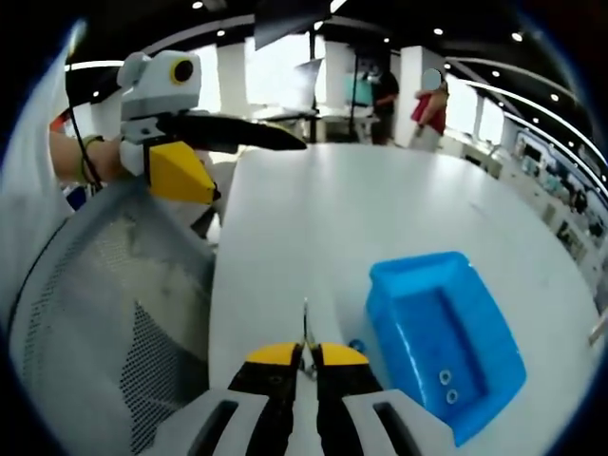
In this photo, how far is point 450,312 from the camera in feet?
0.573

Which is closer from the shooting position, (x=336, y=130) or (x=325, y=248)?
(x=325, y=248)

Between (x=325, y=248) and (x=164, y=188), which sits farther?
(x=325, y=248)

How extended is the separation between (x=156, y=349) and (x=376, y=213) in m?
0.359

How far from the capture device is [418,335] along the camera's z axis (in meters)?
0.162

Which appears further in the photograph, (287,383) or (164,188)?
(164,188)

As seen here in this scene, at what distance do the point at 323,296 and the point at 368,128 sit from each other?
7.923 feet

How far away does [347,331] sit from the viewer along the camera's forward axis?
175mm

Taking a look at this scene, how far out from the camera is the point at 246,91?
113.79 inches

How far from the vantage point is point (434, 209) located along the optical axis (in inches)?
13.65

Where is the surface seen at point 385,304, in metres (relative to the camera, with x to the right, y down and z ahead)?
(0.063, 0.048, 0.148)

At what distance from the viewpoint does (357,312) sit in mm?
191

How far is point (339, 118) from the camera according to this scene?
1.689 m

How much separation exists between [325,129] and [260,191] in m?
2.511

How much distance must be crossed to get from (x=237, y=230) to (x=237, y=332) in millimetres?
162

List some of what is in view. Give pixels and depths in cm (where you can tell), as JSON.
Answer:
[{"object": "blue container", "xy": [446, 332], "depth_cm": 15.8}, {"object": "tweezers", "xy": [306, 328]}]

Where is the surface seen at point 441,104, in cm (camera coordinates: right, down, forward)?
(120.4, -124.2, 116.4)

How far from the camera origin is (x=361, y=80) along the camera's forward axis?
4.213 ft
